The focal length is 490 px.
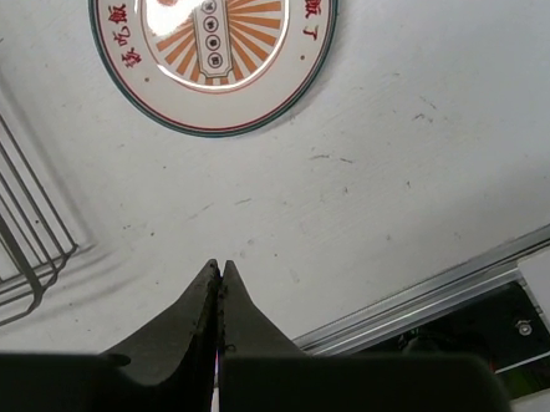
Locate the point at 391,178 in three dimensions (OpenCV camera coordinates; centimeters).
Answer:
(9.6, -2.3, 41.5)

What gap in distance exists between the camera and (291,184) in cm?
43.2

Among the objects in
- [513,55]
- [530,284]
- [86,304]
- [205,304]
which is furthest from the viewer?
[86,304]

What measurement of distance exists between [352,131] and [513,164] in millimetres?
127

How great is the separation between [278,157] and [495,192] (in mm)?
179

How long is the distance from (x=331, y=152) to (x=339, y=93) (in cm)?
4.8

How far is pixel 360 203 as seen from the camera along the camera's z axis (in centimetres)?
42.6

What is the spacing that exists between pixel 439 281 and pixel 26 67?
1.393 ft

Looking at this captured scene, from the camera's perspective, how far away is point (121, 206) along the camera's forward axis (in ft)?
1.538

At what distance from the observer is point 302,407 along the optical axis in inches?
1.24

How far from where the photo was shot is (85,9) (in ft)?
1.365

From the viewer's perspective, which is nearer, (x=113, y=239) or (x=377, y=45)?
(x=377, y=45)

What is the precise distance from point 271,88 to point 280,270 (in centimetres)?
16.8

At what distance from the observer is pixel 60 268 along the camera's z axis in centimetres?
49.6

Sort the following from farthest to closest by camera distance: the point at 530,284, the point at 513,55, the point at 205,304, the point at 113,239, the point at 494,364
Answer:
the point at 113,239
the point at 494,364
the point at 530,284
the point at 513,55
the point at 205,304

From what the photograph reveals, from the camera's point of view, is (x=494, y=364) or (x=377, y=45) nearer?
(x=377, y=45)

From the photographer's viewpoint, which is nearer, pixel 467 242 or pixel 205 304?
pixel 205 304

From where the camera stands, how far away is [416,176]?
411 mm

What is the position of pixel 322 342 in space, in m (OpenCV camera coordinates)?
(0.046, 0.133, 0.476)

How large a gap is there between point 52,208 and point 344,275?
11.72 inches

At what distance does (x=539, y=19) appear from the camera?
0.362m

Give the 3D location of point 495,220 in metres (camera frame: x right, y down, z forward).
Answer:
(0.181, 0.013, 0.411)

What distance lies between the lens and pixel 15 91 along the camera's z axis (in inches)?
17.73
